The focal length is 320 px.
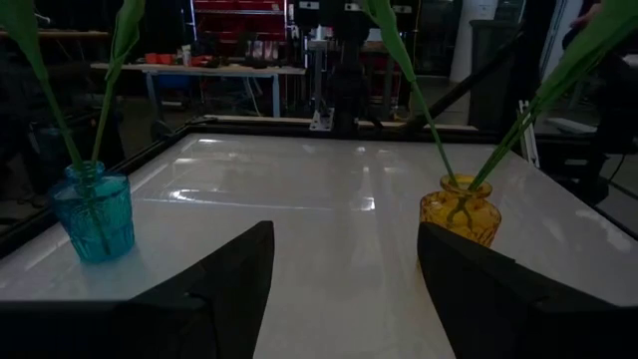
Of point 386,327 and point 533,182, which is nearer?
point 386,327

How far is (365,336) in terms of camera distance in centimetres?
26.5

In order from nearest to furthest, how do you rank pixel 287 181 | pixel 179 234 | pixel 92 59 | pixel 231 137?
pixel 179 234, pixel 287 181, pixel 231 137, pixel 92 59

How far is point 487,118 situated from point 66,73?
4030mm

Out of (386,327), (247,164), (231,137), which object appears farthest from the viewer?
(231,137)

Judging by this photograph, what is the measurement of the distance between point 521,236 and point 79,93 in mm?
4464

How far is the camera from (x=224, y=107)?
13.035ft

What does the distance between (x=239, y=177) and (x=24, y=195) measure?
2558 millimetres

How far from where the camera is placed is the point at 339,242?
1.255 ft

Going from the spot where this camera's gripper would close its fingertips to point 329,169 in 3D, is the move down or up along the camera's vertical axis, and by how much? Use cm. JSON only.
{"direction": "up", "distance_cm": 4.5}

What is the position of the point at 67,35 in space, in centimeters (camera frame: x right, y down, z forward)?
(-259.4, -150.8, 325.8)

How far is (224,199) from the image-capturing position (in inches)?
18.64

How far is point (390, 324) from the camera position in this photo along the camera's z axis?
277 millimetres

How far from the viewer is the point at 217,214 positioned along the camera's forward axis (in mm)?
435

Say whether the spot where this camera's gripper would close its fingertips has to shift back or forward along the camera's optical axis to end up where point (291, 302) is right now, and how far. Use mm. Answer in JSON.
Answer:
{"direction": "forward", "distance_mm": 187}

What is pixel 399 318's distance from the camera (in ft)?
0.93

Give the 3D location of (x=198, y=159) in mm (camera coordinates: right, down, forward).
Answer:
(-234, -46, 617)

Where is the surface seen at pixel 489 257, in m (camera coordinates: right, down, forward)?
(0.041, 0.018, 0.078)

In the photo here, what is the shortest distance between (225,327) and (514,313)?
58 millimetres

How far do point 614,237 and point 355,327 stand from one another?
0.37 meters

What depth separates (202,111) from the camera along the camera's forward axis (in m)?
4.14

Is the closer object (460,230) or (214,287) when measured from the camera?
(214,287)

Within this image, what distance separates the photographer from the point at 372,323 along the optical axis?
27.7cm

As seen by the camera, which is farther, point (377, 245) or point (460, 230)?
point (377, 245)

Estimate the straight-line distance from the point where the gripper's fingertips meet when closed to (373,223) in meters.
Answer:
0.32

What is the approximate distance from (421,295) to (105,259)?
32.8 cm

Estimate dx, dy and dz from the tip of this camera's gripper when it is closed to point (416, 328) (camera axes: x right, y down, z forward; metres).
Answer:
(0.071, 0.105, 0.163)
